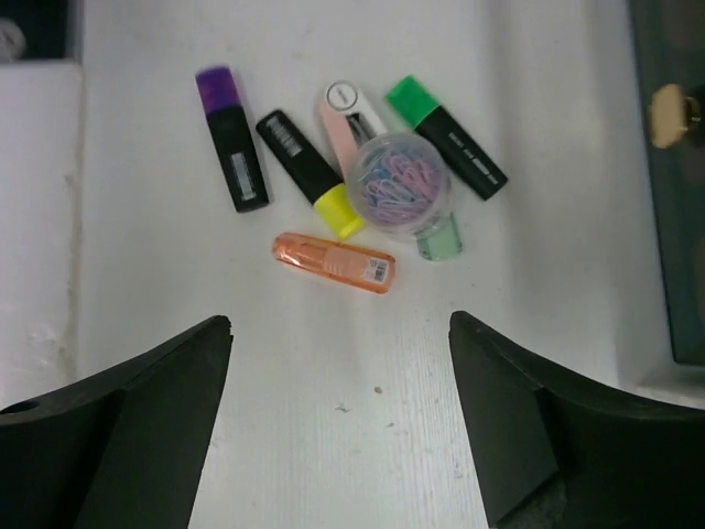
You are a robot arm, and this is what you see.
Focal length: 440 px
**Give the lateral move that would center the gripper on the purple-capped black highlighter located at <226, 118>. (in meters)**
left by 0.083 meters

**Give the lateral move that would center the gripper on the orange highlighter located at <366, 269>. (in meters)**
right by 0.013 meters

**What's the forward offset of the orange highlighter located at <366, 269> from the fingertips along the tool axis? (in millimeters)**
105 millimeters

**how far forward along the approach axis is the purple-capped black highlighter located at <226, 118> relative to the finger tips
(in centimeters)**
19.1 centimeters

